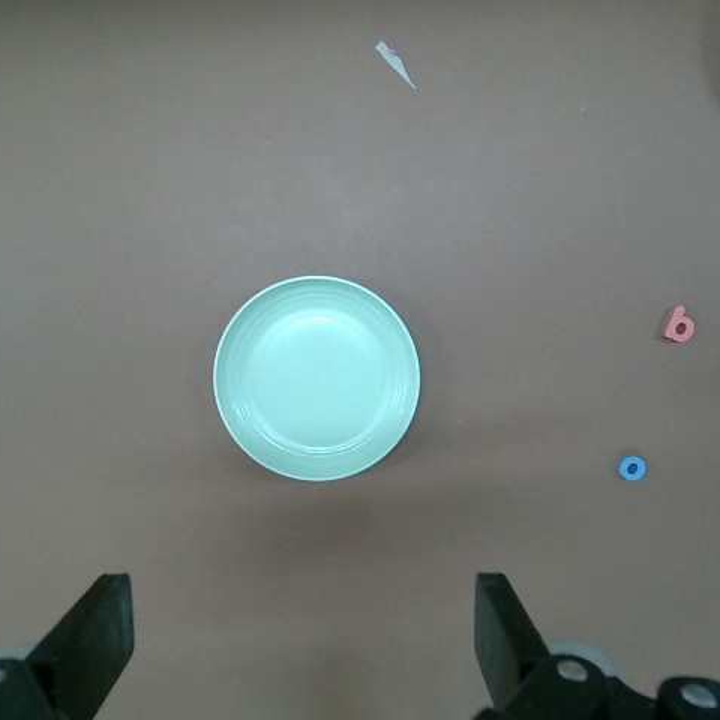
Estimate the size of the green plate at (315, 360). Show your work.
Physical size ≈ 19.7 cm
Edges: (244, 306), (389, 451)
Apparent size = √((389 − 244)² + (451 − 306)²) = 205 px
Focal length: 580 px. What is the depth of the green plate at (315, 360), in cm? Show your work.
Depth = focal length × physical size ÷ apparent size = 580 × 19.7 ÷ 205 = 55.7 cm
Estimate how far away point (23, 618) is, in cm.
61.7
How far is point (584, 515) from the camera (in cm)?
58.8
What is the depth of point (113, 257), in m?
0.572
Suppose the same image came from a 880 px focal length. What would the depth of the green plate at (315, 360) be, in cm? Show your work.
Depth = focal length × physical size ÷ apparent size = 880 × 19.7 ÷ 205 = 84.6 cm
